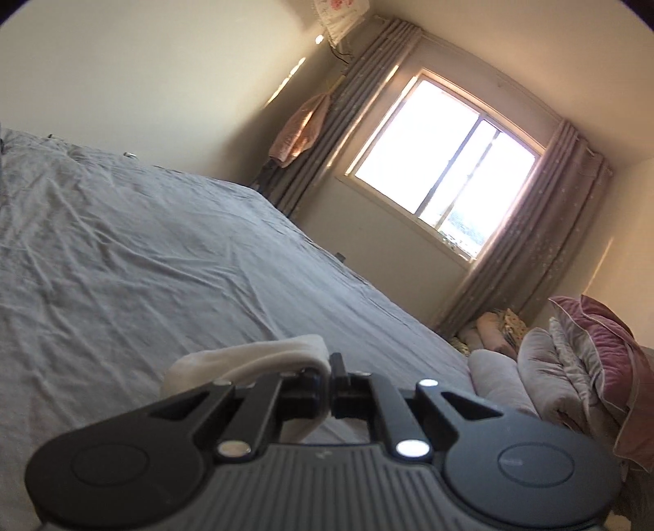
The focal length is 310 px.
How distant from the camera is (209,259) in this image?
1.867ft

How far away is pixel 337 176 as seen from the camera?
2.418 meters

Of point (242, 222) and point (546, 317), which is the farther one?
point (546, 317)

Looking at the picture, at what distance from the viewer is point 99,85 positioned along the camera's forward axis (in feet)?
2.805

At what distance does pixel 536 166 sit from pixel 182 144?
2.620 metres

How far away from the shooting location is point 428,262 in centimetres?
231.7

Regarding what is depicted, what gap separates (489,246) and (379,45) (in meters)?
1.990

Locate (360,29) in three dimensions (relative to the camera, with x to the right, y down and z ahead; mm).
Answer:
(341, -2363, 2018)

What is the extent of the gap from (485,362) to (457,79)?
7.945ft

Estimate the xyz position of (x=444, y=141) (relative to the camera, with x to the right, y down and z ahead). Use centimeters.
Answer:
(104.4, -126.8, 227.0)

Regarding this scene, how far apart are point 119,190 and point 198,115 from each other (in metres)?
1.333

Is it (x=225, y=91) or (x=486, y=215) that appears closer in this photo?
(x=225, y=91)

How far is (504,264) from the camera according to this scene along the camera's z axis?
2.033 metres

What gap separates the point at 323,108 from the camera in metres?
2.113

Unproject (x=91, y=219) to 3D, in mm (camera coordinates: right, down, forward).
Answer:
(-378, -113, 385)

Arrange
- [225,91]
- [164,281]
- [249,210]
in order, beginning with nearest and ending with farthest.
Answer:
[164,281] < [249,210] < [225,91]

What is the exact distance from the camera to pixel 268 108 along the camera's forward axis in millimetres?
2009

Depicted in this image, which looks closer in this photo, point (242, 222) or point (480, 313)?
point (242, 222)

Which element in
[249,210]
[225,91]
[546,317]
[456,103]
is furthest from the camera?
[456,103]

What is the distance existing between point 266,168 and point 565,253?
100.66 inches

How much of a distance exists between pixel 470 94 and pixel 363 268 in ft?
6.049

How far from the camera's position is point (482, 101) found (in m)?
2.008

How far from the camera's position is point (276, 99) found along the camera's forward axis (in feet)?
6.578
